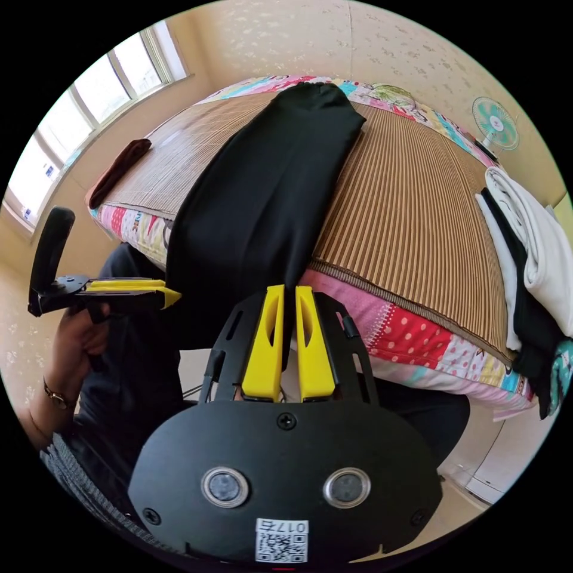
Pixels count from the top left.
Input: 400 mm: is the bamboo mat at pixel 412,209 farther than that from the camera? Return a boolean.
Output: False
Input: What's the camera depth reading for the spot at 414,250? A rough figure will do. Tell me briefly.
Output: Looks like 178 mm.
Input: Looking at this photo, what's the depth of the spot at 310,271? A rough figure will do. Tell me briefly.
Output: The camera is 182 mm from the spot at 310,271.
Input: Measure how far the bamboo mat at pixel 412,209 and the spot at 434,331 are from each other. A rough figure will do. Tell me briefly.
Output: Best guess: 177 mm.
